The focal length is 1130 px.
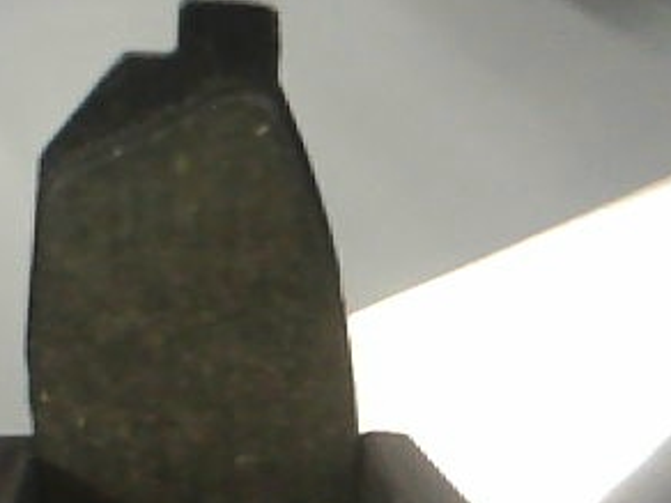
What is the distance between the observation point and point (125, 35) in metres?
2.019

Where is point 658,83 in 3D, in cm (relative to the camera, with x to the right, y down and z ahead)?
(53.9, -28.4, 200.0)

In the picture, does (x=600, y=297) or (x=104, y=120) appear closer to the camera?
(x=104, y=120)

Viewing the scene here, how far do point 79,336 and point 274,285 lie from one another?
0.068 feet

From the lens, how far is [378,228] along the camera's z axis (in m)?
1.700

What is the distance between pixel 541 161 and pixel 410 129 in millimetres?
212

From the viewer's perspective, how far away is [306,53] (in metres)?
2.022

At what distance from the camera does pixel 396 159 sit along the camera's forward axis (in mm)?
1818

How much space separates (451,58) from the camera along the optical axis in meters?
2.028

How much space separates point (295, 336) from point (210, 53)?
3.2 centimetres

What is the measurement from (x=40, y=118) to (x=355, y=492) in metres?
1.806

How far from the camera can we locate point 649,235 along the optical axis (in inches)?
20.33

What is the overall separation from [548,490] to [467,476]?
0.029 m

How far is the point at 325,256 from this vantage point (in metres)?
0.120

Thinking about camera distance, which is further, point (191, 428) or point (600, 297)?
point (600, 297)

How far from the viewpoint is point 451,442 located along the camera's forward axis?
44.5cm

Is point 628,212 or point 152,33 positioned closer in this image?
point 628,212

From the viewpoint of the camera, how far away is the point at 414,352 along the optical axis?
1.566 ft

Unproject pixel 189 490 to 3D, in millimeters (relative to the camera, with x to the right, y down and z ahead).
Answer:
(-14, 24, 113)

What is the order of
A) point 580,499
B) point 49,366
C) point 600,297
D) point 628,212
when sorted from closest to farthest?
point 49,366 < point 580,499 < point 600,297 < point 628,212

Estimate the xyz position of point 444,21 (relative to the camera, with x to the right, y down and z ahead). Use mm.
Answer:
(198, -422, 2113)

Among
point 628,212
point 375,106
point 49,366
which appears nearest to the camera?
point 49,366

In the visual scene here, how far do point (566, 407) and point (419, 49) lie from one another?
1.651 metres
